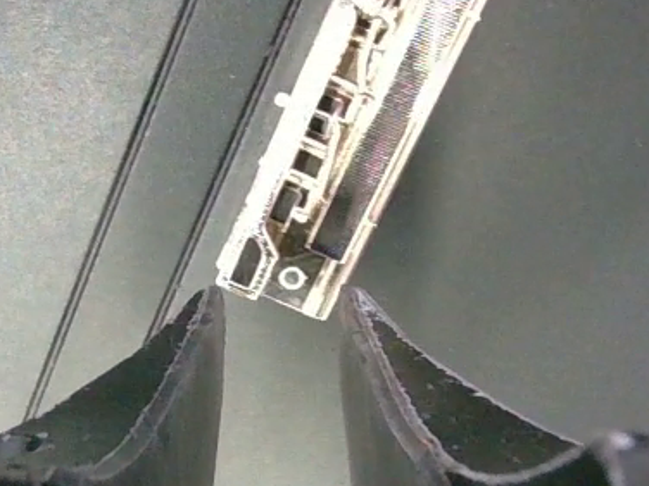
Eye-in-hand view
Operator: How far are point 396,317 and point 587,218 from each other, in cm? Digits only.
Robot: 4.9
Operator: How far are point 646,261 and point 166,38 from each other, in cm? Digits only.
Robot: 11.9
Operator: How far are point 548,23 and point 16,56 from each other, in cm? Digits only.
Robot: 11.5
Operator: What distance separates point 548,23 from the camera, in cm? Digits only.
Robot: 15.8
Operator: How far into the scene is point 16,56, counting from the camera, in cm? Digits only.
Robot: 16.0
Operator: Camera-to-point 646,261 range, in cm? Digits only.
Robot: 17.4
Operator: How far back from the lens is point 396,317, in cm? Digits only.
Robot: 17.8
